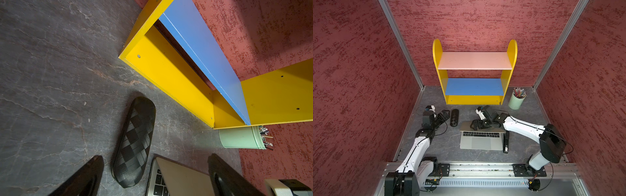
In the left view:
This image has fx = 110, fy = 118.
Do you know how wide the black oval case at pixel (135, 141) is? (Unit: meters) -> Around 0.058 meters, I'd say.
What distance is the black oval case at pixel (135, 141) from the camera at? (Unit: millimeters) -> It's roughly 202 millimeters from the lens.
